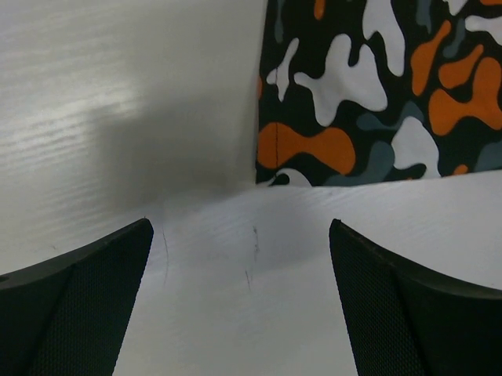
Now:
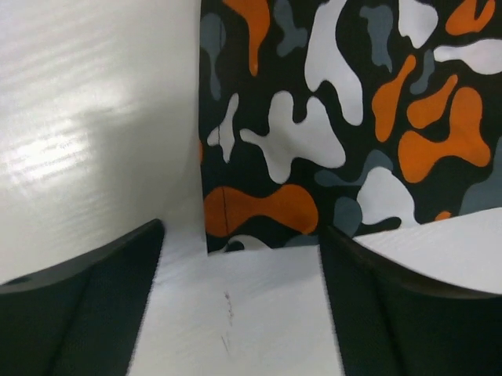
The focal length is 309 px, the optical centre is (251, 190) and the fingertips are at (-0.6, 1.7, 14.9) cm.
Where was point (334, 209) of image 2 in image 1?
[370, 152]
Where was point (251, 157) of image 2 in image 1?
[301, 100]
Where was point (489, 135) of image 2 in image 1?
out of view
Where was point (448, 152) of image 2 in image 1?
[469, 112]
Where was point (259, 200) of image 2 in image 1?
[305, 138]
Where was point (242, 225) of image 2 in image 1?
[290, 159]
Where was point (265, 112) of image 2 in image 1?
[322, 55]
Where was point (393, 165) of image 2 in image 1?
[424, 118]
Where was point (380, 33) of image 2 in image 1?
out of view
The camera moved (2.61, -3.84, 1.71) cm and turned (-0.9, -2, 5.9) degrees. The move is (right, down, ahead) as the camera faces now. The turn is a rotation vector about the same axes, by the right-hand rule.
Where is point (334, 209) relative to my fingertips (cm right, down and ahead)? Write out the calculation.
In image 1: (370, 152)
Lens distortion: small
Corrected for the turn = (370, 152) rotated by (0.9, 2, -5.9) degrees = (378, 134)
Disparity in y = 134 − 209 = -75 px
Pixels from centre = 134 − 190 = -56 px
Depth = (focal length × move down − pixels from centre × move ahead) / disparity = (309 × (-3.84) − (-56) × 1.71) / (-75) = (-1186.56 − (-95.76)) / (-75) = -1090.8 / (-75) = 14.5 cm
Right of the camera = (x − centre x) × depth / focal length = (334 − 251) × 14.5 / 309 = 3.9 cm
Down from the camera = (y − centre y) × depth / focal length = (209 − 190) × 14.5 / 309 = 0.9 cm
Offset = (right, down, depth) − fingertips = (3.9, 0.9, 14.5) − (-0.6, 1.7, 14.9) = (4.5, -0.8, -0.4) cm
Between the fingers? maybe
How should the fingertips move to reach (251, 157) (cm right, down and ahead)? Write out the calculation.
In image 1: (301, 100)
Lens distortion: small
Corrected for the turn = (301, 100) rotated by (0.9, 2, -5.9) degrees = (302, 89)
Disparity in y = 89 − 157 = -68 px
Pixels from centre = 89 − 190 = -101 px
Depth = (focal length × move down − pixels from centre × move ahead) / disparity = (309 × (-3.84) − (-101) × 1.71) / (-68) = (-1186.56 − (-172.71)) / (-68) = -1013.85 / (-68) = 14.9 cm
Right of the camera = (x − centre x) × depth / focal length = (251 − 251) × 14.9 / 309 = 0.0 cm
Down from the camera = (y − centre y) × depth / focal length = (157 − 190) × 14.9 / 309 = -1.6 cm
Offset = (right, down, depth) − fingertips = (0.0, -1.6, 14.9) − (-0.6, 1.7, 14.9) = (0.6, -3.3, 0.0) cm
Between the fingers? no
